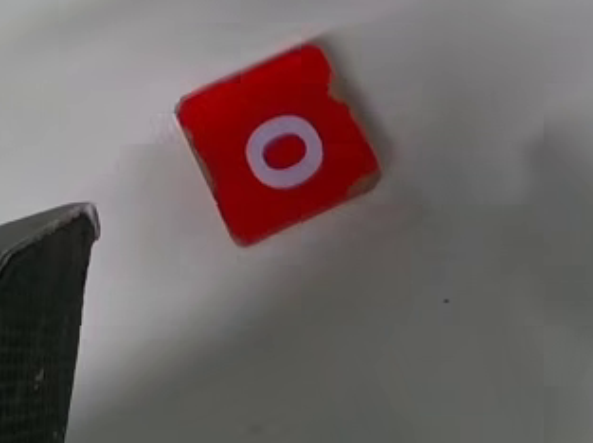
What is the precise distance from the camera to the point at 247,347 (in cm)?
14.9

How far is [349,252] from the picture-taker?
0.499 feet

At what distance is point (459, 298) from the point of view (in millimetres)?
149

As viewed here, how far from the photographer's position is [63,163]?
0.158m

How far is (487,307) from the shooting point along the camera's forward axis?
148 mm

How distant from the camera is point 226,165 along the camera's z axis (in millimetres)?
150

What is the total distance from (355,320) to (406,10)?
0.068 m

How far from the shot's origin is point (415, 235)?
0.152m

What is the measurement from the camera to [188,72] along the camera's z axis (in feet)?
0.526

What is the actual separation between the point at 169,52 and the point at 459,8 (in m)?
0.064

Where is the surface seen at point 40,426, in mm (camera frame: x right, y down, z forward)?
(-27, 22, 80)

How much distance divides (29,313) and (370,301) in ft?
0.273

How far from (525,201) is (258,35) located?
0.218 ft

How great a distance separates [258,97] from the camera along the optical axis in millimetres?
153

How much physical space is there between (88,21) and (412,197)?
0.081 metres

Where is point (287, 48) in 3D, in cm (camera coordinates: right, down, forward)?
(-0.2, -3.8, 16.0)

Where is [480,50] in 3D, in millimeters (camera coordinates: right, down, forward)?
(40, -37, 160)

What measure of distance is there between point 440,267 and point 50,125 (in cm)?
8.8
